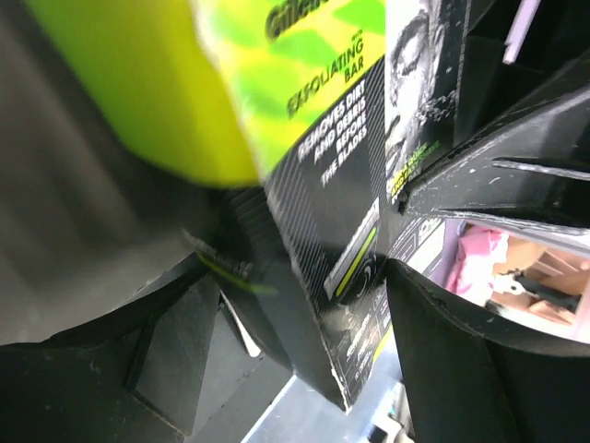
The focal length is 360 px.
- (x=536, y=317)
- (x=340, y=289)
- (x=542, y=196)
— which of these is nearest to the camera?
(x=340, y=289)

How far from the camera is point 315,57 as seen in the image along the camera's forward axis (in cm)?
6.6

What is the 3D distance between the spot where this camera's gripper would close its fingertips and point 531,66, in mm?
141

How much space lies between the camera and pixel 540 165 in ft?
0.433

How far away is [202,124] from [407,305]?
0.086 m

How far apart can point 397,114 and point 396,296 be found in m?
0.066

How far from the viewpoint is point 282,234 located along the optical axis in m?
0.078

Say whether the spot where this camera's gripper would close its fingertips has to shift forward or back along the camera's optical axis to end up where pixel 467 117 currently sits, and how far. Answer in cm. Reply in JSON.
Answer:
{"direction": "forward", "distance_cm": 4.6}

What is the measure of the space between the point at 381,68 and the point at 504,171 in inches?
3.03

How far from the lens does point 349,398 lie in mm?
143

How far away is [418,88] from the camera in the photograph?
0.105 meters

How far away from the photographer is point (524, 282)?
4.037ft

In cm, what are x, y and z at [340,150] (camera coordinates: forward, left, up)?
(8.4, -0.9, 1.7)

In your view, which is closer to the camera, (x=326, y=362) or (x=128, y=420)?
(x=128, y=420)

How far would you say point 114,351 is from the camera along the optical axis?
0.067 metres

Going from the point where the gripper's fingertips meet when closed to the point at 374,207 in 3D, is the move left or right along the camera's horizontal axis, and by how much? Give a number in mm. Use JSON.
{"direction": "right", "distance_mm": 22}

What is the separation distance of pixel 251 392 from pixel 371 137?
0.657ft

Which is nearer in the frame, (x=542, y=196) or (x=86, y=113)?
(x=86, y=113)

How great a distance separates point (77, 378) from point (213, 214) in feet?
0.138

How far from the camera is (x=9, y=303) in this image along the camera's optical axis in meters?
0.108

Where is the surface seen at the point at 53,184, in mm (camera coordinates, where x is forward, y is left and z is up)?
(108, 74, 11)

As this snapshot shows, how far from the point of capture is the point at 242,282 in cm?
10.4

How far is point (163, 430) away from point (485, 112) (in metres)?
0.205

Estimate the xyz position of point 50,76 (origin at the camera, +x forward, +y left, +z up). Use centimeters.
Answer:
(9.8, 6.9, 4.0)

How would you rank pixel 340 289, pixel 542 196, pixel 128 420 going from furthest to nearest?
1. pixel 542 196
2. pixel 340 289
3. pixel 128 420

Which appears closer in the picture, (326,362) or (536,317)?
(326,362)

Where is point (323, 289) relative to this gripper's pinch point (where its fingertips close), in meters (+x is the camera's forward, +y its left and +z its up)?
(-0.051, -0.005, 0.001)
